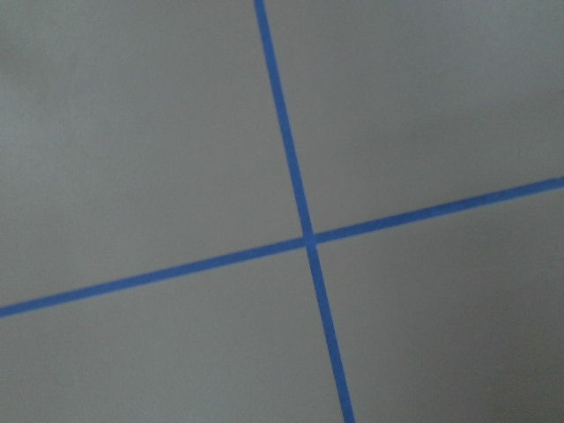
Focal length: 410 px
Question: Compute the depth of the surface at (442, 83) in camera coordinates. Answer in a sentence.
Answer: In camera coordinates, the surface at (442, 83) has a depth of 38.6 cm.

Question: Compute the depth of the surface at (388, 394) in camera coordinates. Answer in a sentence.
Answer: In camera coordinates, the surface at (388, 394) has a depth of 37.3 cm.

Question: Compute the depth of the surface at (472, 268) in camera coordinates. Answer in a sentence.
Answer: In camera coordinates, the surface at (472, 268) has a depth of 37.4 cm.

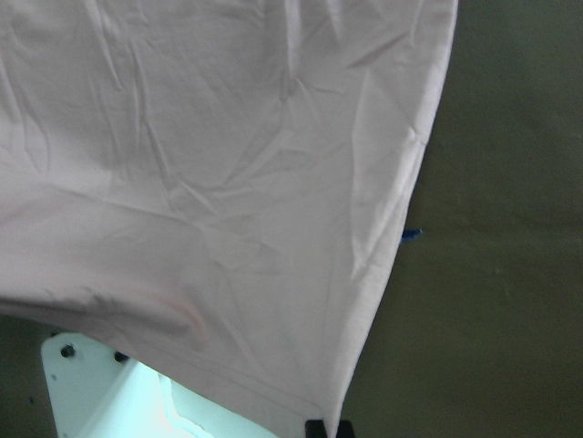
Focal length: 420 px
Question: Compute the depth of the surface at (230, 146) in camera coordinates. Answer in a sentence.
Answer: In camera coordinates, the surface at (230, 146) has a depth of 30.7 cm.

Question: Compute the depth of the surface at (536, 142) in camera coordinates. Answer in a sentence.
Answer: In camera coordinates, the surface at (536, 142) has a depth of 25.0 cm.

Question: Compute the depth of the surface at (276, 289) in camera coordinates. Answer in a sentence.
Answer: In camera coordinates, the surface at (276, 289) has a depth of 25.3 cm.

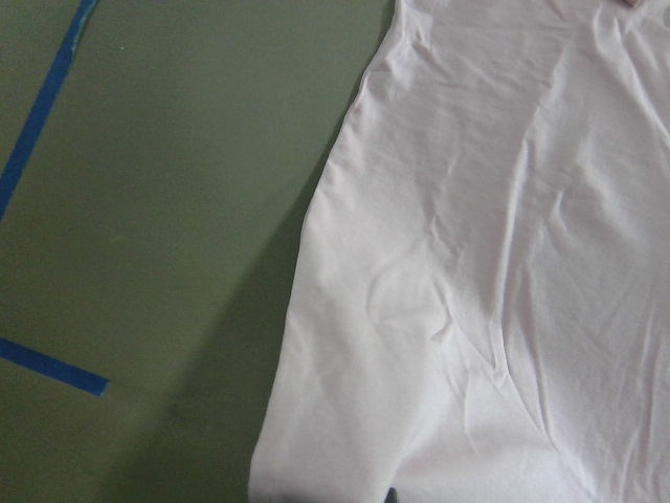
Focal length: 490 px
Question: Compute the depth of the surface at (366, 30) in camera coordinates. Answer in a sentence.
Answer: In camera coordinates, the surface at (366, 30) has a depth of 28.2 cm.

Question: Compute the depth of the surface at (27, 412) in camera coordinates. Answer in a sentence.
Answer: In camera coordinates, the surface at (27, 412) has a depth of 26.2 cm.

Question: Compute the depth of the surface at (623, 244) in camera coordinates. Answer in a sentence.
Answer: In camera coordinates, the surface at (623, 244) has a depth of 27.9 cm.

